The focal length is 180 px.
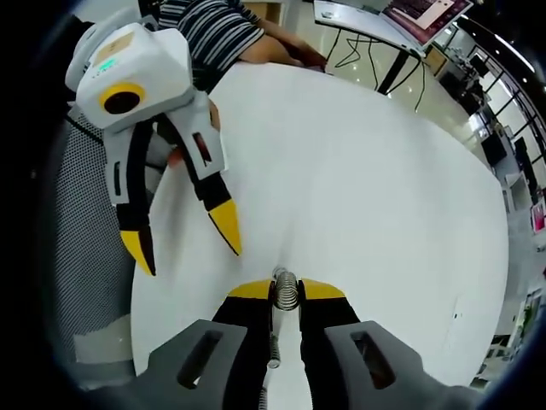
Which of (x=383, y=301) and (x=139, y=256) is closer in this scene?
(x=139, y=256)

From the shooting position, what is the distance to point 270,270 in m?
0.20

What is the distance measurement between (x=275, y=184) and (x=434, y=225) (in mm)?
288

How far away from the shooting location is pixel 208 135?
115mm

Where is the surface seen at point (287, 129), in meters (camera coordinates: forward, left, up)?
(0.261, -0.011, 0.113)

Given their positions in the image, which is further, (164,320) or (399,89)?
(399,89)

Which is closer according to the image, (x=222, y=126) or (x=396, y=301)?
(x=396, y=301)

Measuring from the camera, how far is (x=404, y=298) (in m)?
0.19

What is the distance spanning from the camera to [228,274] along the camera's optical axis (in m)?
0.19

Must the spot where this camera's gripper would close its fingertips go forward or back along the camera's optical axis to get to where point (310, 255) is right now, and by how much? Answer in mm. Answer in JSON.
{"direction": "forward", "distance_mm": 79}

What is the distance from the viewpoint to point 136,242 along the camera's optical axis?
0.11 metres

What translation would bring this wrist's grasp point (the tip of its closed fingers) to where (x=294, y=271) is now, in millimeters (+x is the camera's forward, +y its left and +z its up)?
(72, -13, -17)

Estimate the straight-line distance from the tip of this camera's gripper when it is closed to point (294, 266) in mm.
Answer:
76

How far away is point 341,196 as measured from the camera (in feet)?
0.76

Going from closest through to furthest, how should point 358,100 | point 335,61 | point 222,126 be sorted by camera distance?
point 222,126, point 358,100, point 335,61

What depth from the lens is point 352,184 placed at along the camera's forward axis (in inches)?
9.43

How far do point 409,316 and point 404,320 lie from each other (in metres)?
0.01

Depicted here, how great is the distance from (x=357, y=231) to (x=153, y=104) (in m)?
0.24

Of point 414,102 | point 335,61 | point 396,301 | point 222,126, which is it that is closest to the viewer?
point 396,301

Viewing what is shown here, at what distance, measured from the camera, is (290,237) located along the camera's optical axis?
21.0 centimetres

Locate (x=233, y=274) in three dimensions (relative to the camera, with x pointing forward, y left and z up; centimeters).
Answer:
(19.1, 5.3, -8.2)

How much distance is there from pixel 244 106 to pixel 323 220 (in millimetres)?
225

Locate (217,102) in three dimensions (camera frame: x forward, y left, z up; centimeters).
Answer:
(27.2, 11.1, 18.0)

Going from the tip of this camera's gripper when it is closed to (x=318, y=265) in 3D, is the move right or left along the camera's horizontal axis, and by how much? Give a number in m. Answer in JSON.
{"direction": "right", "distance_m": 0.042}

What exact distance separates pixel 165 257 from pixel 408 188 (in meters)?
0.38

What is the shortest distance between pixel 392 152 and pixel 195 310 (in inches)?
15.09

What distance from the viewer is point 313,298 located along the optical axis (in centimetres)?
8.1
